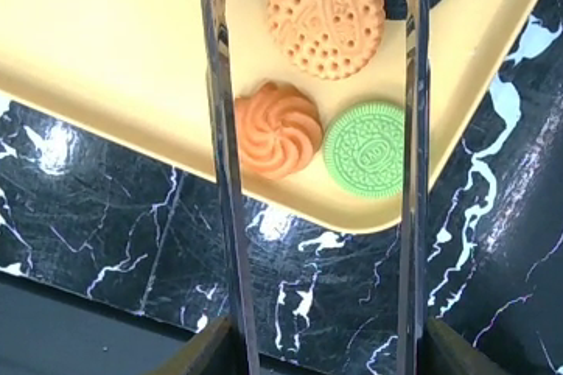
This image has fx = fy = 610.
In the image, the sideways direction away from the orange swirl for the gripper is right.
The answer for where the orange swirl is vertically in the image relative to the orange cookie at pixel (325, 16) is down.
